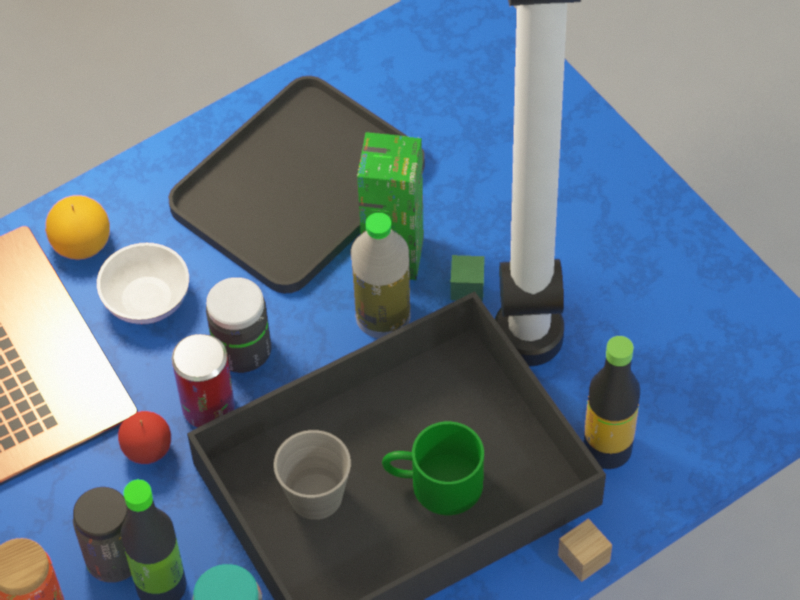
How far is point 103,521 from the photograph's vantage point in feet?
7.952

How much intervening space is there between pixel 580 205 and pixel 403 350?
33.8 centimetres

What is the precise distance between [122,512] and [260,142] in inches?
25.44

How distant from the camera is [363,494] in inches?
101.21

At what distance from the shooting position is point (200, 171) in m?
2.834

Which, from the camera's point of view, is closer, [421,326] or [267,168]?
[421,326]

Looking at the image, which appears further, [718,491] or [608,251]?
[608,251]

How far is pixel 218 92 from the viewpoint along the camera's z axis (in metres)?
3.804

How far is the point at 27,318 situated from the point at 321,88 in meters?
0.523

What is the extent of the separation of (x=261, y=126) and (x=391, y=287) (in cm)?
39.9

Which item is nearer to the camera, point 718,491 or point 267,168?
point 718,491

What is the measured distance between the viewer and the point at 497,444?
2.605m

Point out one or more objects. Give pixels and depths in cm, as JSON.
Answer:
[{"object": "tray", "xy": [283, 185], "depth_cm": 283.0}]

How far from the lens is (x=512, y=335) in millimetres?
2654

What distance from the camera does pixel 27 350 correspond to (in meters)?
2.684

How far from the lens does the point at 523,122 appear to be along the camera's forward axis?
7.660ft

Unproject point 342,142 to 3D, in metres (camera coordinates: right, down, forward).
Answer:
(-0.077, -0.212, 2.868)

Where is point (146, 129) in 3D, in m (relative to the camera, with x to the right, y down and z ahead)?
(-0.448, -0.301, 3.761)
